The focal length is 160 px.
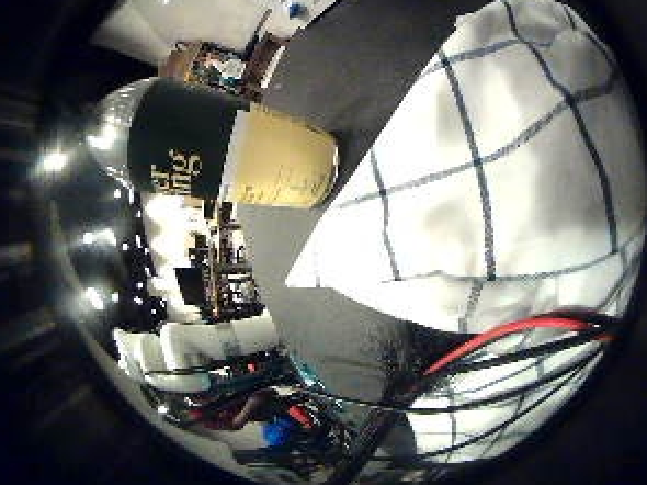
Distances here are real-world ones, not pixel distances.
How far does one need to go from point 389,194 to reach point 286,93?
315 mm

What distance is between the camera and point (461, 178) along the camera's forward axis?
0.181 ft

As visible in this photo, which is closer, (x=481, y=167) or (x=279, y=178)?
(x=481, y=167)

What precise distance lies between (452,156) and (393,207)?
0.138 ft

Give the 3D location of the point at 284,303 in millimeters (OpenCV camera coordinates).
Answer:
(-60, 94, 250)

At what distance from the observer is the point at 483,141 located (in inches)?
1.61

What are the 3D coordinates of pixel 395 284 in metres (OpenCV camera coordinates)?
(0.042, 0.027, 0.094)

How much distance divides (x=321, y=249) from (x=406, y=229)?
0.238ft

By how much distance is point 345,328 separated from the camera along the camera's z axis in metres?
0.149

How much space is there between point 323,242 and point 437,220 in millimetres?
86

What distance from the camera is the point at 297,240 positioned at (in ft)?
0.659

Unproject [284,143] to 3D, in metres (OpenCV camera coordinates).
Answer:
(-0.028, -0.063, 0.094)

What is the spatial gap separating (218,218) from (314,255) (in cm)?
267.7

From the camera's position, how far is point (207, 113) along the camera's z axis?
0.060 meters

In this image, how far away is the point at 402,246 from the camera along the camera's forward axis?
0.286 feet

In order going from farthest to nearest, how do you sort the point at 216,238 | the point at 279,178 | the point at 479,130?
the point at 216,238
the point at 279,178
the point at 479,130

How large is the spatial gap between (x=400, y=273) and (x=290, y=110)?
0.918ft

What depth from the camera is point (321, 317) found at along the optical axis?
17.7 centimetres

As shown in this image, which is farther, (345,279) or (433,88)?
(345,279)

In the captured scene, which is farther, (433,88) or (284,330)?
(284,330)

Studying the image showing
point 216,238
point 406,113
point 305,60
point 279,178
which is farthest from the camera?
point 216,238

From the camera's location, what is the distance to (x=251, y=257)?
1.250 feet

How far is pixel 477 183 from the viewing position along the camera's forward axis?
0.050 metres
